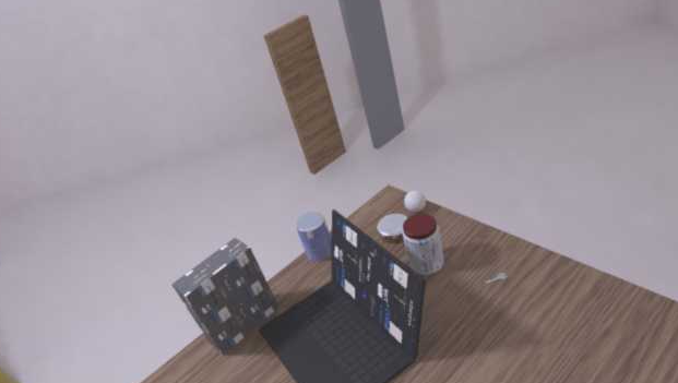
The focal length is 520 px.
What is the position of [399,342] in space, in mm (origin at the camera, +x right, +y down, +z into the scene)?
(122, 306, 1037)

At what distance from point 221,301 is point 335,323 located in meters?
0.250

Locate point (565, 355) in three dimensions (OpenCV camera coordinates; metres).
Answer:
(0.422, 0.306, 0.943)

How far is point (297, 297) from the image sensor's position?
1.235m

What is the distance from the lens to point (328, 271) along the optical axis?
1281mm

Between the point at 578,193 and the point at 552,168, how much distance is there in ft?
0.798

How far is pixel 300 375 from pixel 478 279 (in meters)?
0.439

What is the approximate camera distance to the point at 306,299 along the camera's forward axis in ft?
3.956

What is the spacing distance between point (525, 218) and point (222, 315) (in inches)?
69.92

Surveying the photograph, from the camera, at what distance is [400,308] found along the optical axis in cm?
100.3

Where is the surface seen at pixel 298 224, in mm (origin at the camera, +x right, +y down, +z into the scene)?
(-99, 81, 1279)

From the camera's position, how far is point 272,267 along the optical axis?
2628 mm

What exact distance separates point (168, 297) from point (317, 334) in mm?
1747

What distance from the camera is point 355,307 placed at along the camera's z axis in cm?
115.0

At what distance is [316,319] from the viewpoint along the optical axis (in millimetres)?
1149

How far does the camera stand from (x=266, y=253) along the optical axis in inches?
107.40

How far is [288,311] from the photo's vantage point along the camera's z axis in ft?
3.901

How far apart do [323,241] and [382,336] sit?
31.0cm
